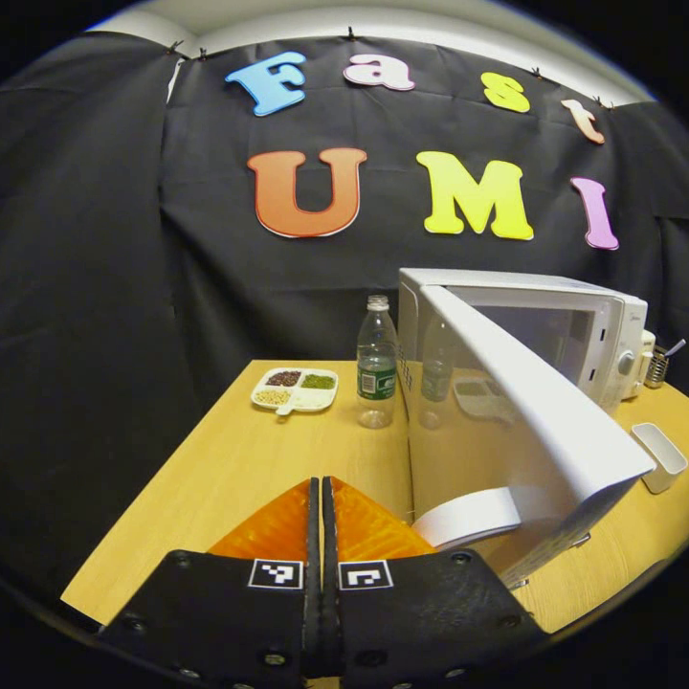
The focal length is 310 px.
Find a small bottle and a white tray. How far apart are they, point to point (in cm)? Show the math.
Small bottle: at (375, 338), depth ~ 44.4 cm
White tray: at (307, 400), depth ~ 54.9 cm
Offset across the image ~ 16.4 cm
Depth offset = 54.9 - 44.4 = 10.5 cm
Straight-line distance = sqrt(offset across the image**2 + depth offset**2) = sqrt(16.4**2 + 10.5**2) = 19.5 cm
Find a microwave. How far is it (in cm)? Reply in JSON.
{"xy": [490, 503], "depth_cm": 9.7}
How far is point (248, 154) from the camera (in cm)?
68.0
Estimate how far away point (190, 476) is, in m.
0.35
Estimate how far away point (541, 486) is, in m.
0.08
